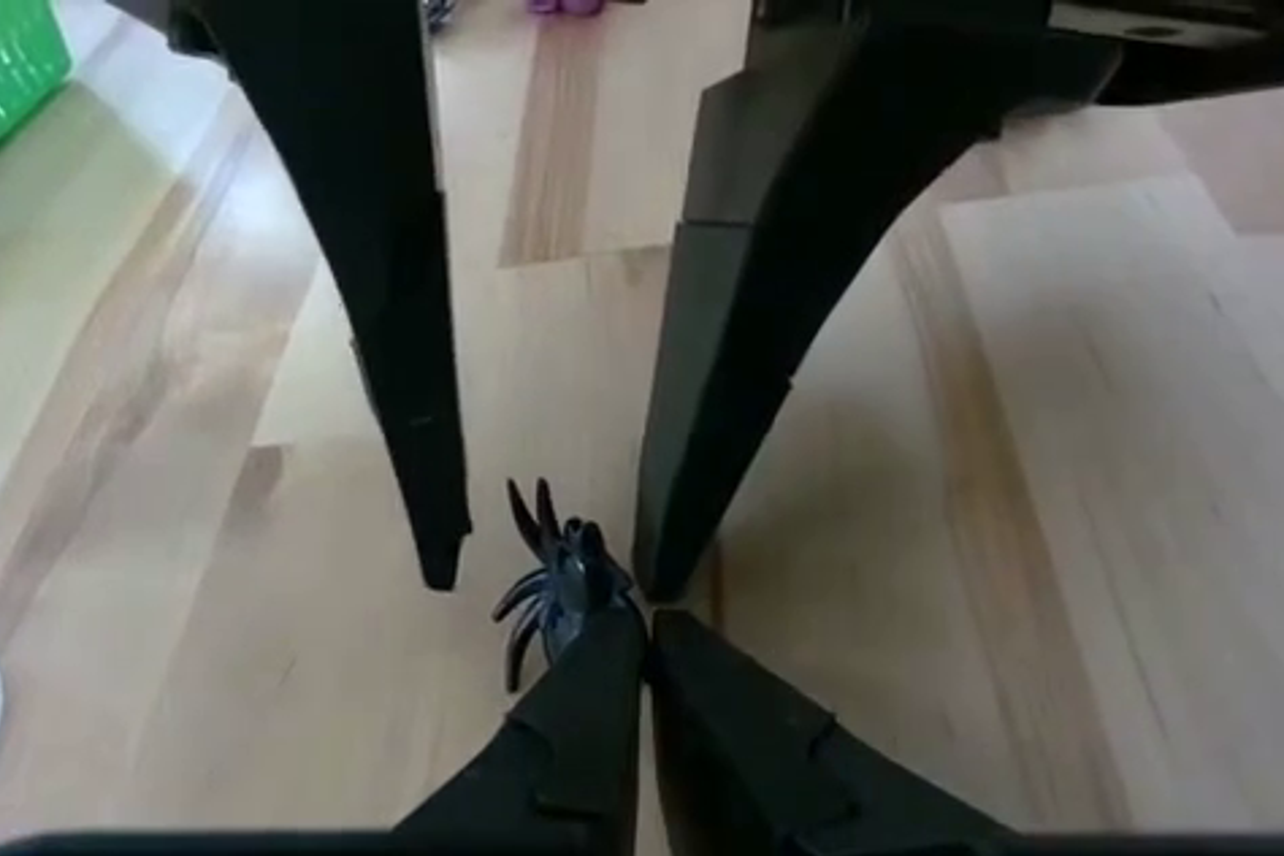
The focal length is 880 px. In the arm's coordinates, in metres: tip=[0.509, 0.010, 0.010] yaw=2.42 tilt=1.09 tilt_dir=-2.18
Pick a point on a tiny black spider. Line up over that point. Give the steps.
Tiny black spider: pixel (559, 575)
Where the gripper would land: (659, 691)
Gap right in the image ≈ -0.012 m
Gap up in the image ≈ 0.015 m
Image right, in the arm's axes = (cos(yaw), sin(yaw)) = (cos(2.42), sin(2.42)) = (-0.751, 0.661)
Image up, in the arm's axes = (-sin(yaw), cos(yaw)) = (-0.661, -0.751)
Move = gap right · image right + gap up · image up = -0.012 · (-0.751, 0.661) + 0.015 · (-0.661, -0.751) = (-0.001, -0.019) m
Target = tip + move = (0.509, 0.010) + (-0.001, -0.019) = (0.508, -0.009) m
Distance to move = √((-0.001)² + (-0.019)²) = 0.019 m
Lined up before the move (within 0.02 m)? 0.019 < 0.02, so yes
